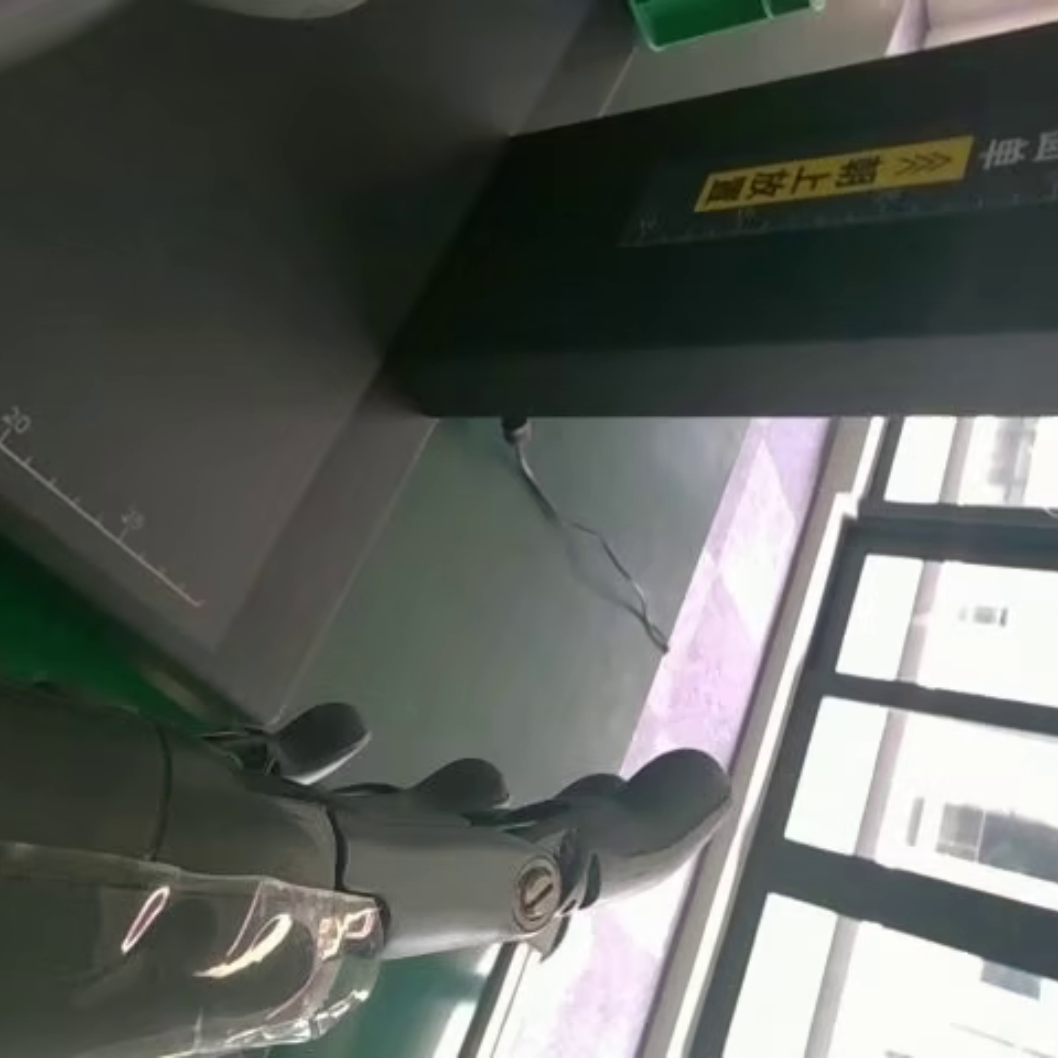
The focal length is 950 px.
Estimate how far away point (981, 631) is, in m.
2.347
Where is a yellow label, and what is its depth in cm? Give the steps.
Location: (918, 164)
Edges: (699, 192), (970, 157)
Size in the image = sqrt((970 - 699)**2 + (192 - 157)**2) = 273 px
True size ~ 8.6 cm
Distance = focal length * true size / size in the image = 950 * 8.6 / 273 = 29.9 cm
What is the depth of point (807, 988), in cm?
216.1
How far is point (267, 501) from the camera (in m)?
0.338
